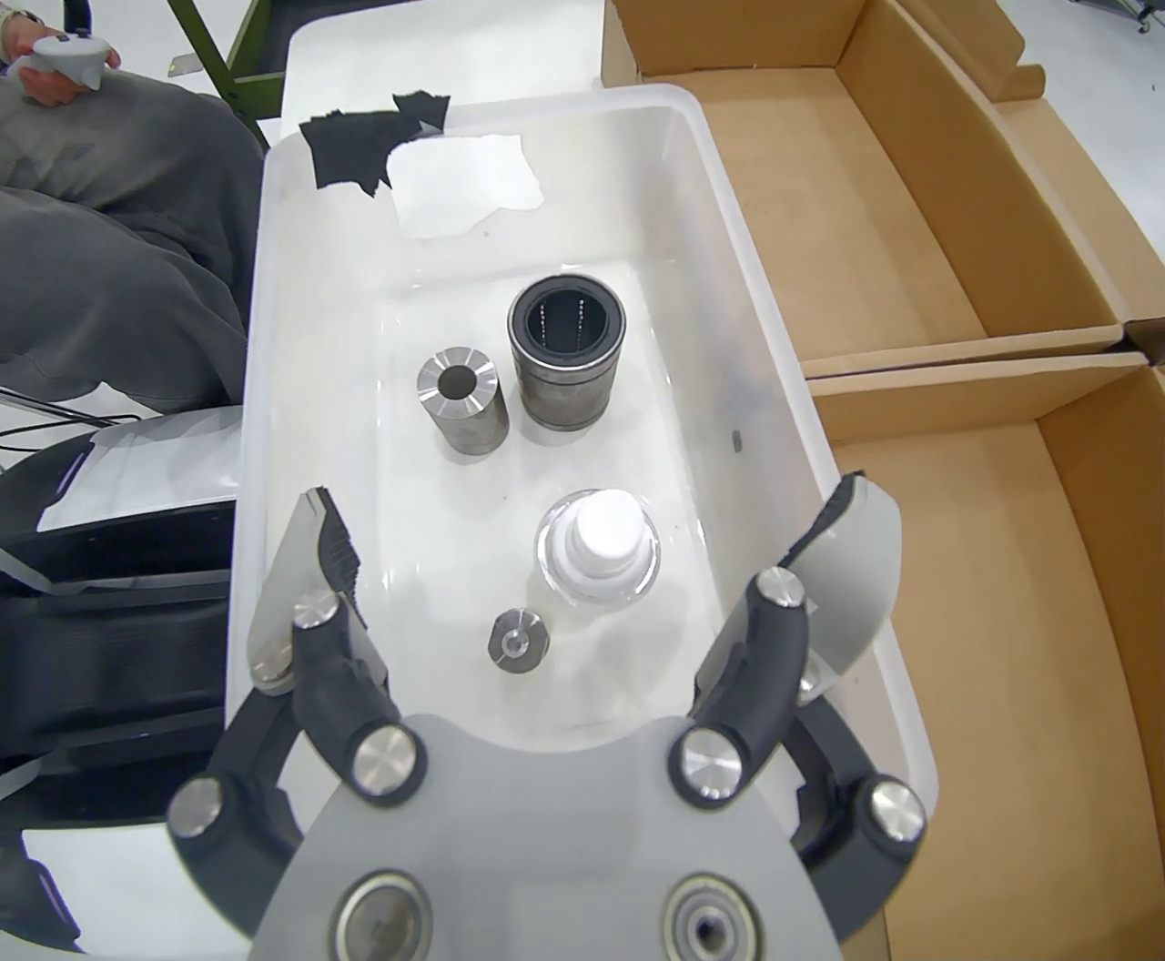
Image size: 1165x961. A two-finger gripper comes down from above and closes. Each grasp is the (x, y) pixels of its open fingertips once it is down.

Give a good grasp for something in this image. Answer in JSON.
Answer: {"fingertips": [[594, 653], [605, 461]]}

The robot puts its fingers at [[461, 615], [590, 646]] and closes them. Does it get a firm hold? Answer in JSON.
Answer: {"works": true}

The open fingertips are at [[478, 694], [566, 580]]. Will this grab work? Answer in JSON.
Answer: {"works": false, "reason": "blocked"}

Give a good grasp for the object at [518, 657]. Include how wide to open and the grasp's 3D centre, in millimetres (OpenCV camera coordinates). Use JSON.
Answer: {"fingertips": [[493, 593], [556, 678]], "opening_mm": 47, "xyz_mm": [-21, 79, 197]}

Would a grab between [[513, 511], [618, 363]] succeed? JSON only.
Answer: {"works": false, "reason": "finger_hits_object"}

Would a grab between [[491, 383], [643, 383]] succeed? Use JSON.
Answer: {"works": true}

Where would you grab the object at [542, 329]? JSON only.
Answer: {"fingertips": [[495, 356], [639, 355]]}

